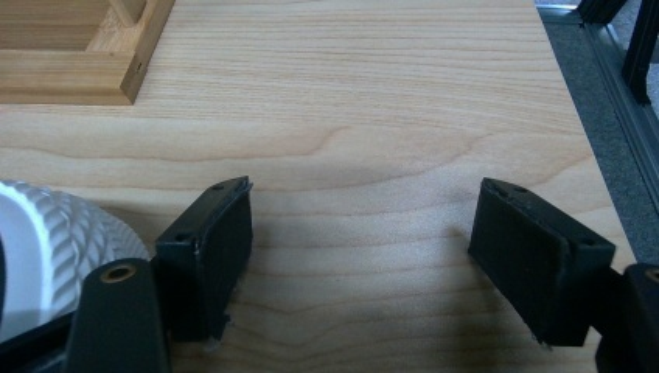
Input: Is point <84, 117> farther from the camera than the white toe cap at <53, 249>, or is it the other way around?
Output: point <84, 117>
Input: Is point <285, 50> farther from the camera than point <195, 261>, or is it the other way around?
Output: point <285, 50>
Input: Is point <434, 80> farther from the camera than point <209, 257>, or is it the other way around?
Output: point <434, 80>
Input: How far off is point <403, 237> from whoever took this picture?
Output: 10.7 centimeters
